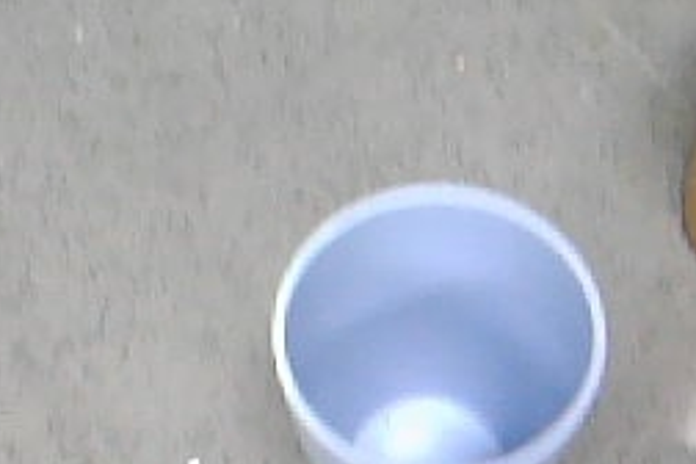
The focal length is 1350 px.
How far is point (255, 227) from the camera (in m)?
0.451
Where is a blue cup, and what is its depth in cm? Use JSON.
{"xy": [437, 313], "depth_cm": 37.4}
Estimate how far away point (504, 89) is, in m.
0.474
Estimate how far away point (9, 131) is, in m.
0.466
